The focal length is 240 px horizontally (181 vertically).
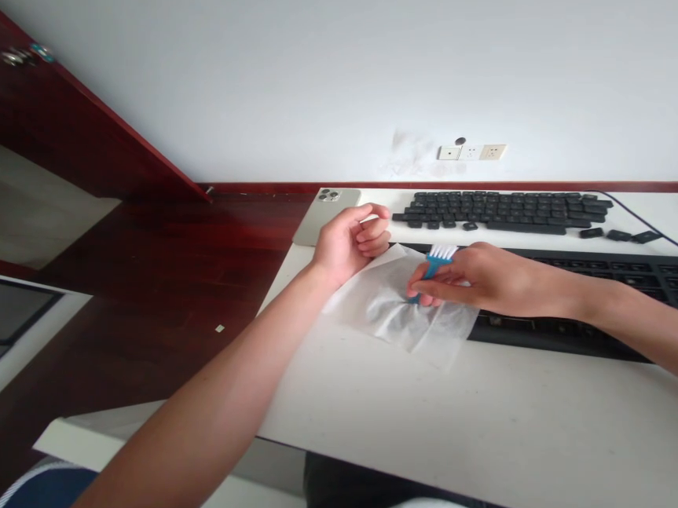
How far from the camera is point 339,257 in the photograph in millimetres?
278

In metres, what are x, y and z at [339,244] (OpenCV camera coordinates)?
(0.001, -0.014, 0.270)

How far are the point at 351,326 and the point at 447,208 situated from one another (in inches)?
10.43

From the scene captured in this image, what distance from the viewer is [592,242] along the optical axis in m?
0.288

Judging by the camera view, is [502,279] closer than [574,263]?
Yes

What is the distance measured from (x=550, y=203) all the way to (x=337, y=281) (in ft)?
1.110

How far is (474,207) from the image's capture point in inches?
13.87

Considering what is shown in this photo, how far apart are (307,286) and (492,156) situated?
1202 mm

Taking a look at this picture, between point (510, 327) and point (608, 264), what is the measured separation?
15.0 centimetres

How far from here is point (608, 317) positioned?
0.163 meters

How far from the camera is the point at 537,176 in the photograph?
3.519ft

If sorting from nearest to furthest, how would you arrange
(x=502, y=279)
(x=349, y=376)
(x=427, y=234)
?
(x=502, y=279)
(x=349, y=376)
(x=427, y=234)

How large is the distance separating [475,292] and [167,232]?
1.960 m

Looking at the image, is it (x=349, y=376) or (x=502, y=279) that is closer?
(x=502, y=279)

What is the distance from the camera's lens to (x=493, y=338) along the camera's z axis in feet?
0.807

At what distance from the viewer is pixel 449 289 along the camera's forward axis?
216mm

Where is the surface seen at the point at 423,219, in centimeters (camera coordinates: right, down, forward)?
(12.7, -6.9, 35.7)

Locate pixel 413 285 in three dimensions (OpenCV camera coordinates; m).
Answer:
(0.076, 0.043, 0.245)

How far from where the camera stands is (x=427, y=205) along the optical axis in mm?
371

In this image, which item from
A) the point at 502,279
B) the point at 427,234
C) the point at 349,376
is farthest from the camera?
the point at 427,234

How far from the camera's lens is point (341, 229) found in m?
0.265

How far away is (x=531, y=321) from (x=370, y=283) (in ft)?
0.580
